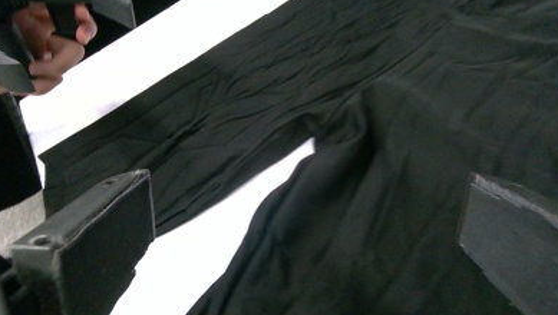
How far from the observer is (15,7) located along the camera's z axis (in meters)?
0.230

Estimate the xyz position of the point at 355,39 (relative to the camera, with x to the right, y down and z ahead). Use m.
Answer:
(0.068, -0.106, 0.279)

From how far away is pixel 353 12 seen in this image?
0.309 metres

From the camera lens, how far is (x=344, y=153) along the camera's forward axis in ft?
0.673

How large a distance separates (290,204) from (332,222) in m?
0.029

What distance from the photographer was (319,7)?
33.6 centimetres

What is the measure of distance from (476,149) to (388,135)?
1.98 inches

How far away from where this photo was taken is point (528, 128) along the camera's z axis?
0.584 ft

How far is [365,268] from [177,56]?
1.071 feet

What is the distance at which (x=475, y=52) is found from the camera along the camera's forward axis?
0.739 feet

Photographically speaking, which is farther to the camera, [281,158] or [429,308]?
[281,158]

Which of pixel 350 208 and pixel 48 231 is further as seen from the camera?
pixel 350 208

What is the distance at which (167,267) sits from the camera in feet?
0.654

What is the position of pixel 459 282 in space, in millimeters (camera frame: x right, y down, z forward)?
(83, 58, 144)

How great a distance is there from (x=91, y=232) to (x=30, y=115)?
17.40 inches

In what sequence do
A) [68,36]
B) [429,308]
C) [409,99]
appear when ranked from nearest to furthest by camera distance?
[429,308] < [409,99] < [68,36]

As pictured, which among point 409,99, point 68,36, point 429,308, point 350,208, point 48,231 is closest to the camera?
point 48,231

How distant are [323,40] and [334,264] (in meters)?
0.211

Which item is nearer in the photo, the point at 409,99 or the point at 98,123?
the point at 409,99

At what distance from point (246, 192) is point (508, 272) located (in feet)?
0.536

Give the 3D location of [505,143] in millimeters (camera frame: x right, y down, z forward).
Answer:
(128, -8, 177)

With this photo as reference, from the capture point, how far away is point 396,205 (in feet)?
0.576

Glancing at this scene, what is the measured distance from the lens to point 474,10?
25.1 cm
